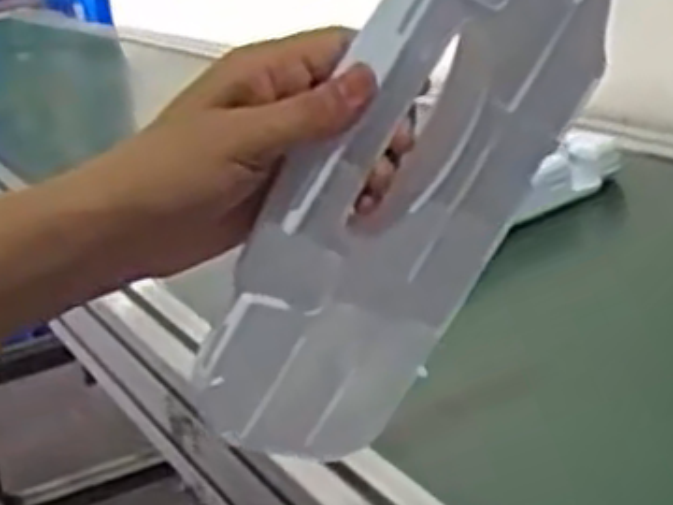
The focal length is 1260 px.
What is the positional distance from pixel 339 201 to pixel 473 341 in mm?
250

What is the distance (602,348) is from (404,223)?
24.9cm

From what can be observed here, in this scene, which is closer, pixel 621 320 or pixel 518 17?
pixel 518 17

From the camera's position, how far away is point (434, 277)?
0.55 metres

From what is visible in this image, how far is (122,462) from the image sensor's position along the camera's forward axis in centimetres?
257.1

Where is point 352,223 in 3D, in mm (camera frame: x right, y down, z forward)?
(6, -12, 510)

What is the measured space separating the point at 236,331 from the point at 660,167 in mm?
569

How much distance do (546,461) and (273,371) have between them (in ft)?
0.60

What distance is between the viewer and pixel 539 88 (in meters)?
0.53

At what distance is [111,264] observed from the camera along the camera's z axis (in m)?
0.47

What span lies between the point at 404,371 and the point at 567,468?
0.11 metres

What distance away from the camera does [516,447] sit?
2.070 ft

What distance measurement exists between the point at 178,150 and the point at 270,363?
97 mm

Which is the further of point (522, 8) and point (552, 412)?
point (552, 412)

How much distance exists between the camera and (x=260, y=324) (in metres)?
0.50

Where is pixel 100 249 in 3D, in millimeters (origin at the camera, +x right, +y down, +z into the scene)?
(-85, -1, 458)

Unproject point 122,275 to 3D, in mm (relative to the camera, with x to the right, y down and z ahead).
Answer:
(-81, 9, 481)

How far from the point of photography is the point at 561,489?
2.037 feet

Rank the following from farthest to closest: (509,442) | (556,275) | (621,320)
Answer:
(556,275) → (621,320) → (509,442)

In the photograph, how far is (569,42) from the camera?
1.714ft

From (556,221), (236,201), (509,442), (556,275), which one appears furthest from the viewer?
(556,221)

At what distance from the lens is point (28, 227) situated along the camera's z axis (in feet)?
1.51

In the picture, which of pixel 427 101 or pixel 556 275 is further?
pixel 556 275
